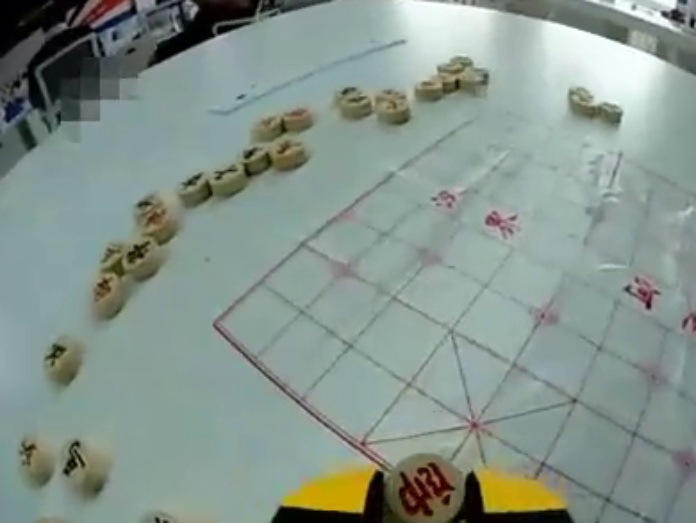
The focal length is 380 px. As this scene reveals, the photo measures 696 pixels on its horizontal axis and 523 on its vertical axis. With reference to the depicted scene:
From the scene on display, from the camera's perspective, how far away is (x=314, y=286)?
18.2cm

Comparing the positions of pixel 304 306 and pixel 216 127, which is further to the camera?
pixel 216 127

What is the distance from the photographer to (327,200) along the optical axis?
227mm

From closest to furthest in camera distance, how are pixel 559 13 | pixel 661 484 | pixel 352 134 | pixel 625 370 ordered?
pixel 661 484 < pixel 625 370 < pixel 352 134 < pixel 559 13

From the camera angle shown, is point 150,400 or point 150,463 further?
point 150,400

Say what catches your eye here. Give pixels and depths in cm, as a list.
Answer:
- chessboard (530,322): 14.9 cm

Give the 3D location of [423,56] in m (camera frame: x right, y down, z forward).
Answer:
(0.084, -0.263, 0.420)

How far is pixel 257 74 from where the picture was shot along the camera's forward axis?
0.45m

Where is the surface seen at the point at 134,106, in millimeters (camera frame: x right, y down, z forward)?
(-350, -252, 497)

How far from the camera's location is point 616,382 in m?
0.12

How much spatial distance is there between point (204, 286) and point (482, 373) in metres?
0.15

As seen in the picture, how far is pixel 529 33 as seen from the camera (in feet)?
1.72

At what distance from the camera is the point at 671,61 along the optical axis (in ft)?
3.93

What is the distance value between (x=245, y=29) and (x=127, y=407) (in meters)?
0.92

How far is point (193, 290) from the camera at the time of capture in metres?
0.20

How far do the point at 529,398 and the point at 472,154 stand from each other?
0.17 m

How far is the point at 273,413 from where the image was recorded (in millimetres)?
141

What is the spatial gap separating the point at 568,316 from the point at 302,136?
0.24 m
